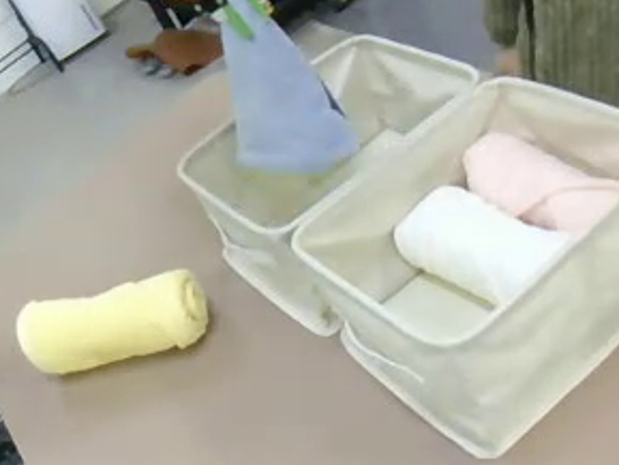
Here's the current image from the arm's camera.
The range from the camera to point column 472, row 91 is 741 mm.
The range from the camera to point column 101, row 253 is 1031 mm.
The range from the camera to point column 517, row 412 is 589 mm.
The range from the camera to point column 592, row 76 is 757 mm.
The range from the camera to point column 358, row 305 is 602 mm.
